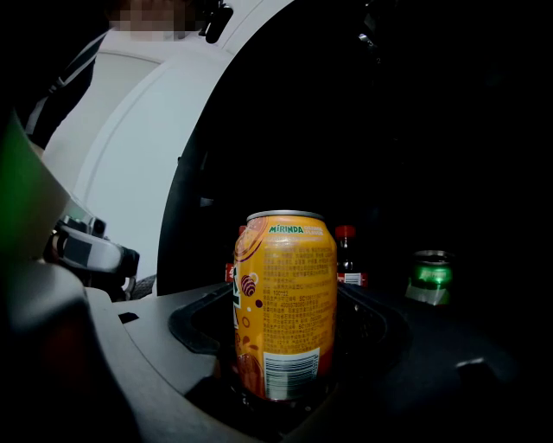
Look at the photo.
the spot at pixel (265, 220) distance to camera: 2.7 inches.
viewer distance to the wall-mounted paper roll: No wall-mounted paper roll in view.
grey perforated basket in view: Nope.
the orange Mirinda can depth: 2.1 inches.
